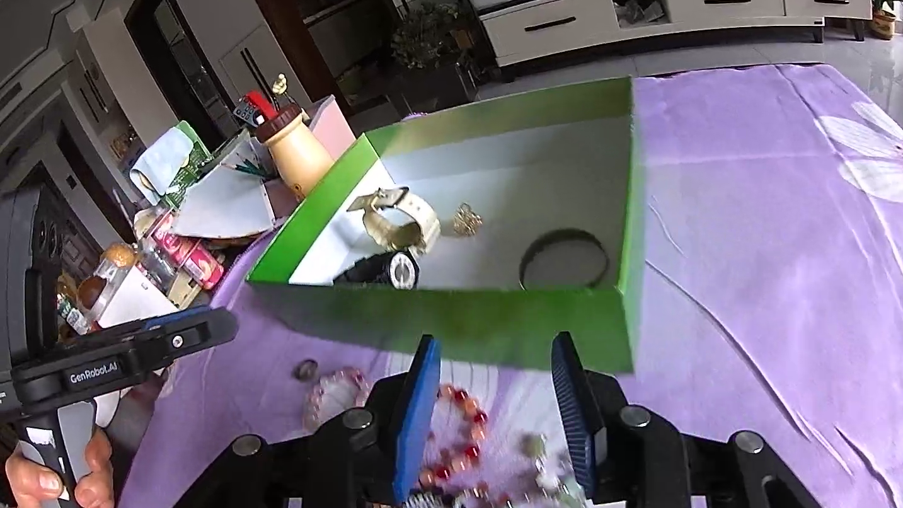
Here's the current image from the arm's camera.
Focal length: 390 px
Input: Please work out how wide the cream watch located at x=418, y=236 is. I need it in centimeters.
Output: ~6.3 centimeters
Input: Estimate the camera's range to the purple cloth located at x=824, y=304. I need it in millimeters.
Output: ~162 millimeters
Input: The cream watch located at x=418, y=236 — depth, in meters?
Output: ~0.308 meters
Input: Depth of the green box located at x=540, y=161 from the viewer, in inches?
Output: ~13.8 inches
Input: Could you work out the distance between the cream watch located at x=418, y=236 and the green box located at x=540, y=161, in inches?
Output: ~5.2 inches
